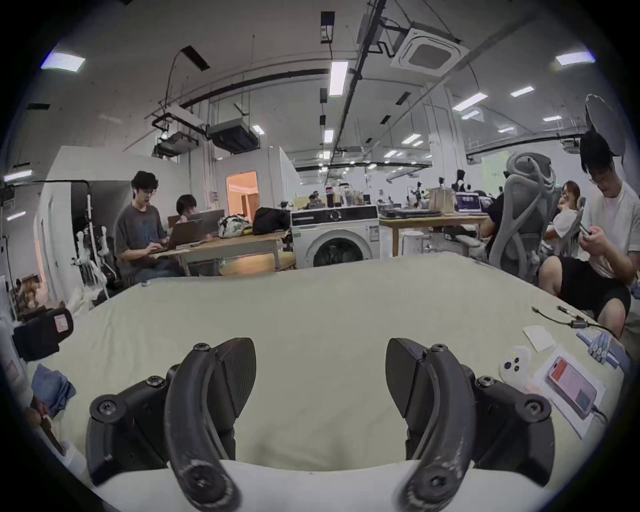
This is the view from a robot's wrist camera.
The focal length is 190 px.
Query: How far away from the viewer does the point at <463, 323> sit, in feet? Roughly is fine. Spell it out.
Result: One foot
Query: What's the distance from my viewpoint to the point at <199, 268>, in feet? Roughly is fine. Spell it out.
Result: Five feet
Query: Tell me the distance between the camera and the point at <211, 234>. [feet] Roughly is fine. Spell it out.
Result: Four feet
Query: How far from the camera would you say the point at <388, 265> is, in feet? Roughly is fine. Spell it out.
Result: Three feet
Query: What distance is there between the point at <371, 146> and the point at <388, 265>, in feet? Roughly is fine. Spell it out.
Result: Twenty-nine feet
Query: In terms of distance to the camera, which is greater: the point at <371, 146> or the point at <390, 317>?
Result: The point at <371, 146>
